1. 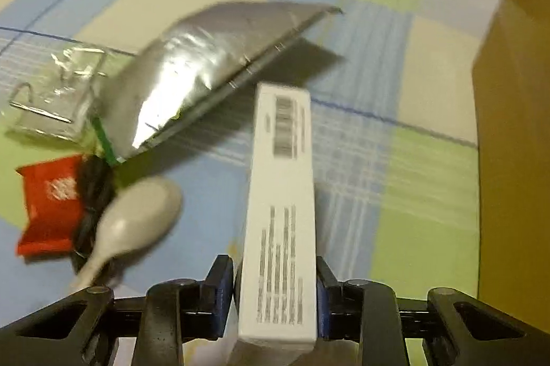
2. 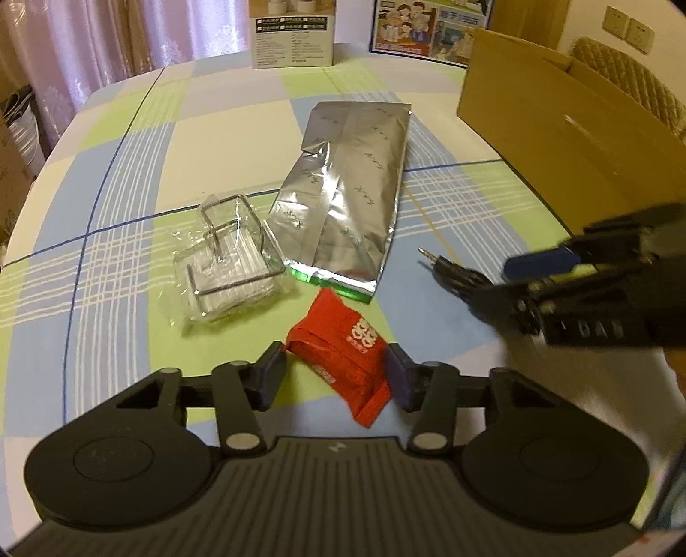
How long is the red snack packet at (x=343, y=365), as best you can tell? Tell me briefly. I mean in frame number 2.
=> Roughly 6.0 cm at its longest.
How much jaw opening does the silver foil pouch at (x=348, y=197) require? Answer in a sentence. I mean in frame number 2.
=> My estimate is 7.7 cm.
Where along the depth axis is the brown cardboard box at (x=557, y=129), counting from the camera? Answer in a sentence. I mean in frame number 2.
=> It's about 22.1 cm away.
